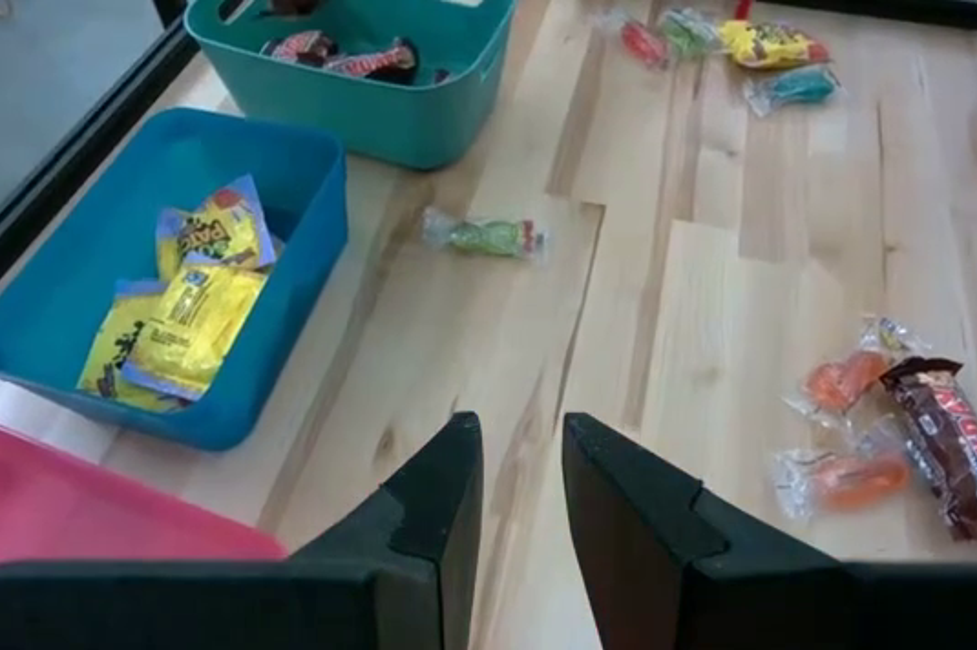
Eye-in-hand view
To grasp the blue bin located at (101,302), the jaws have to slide left.
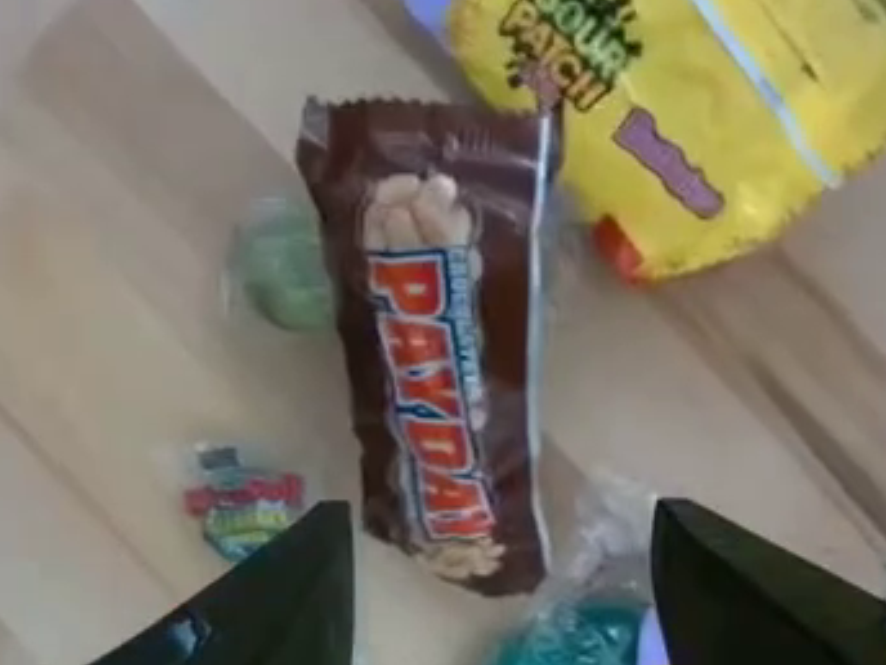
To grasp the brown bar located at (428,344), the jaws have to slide left.
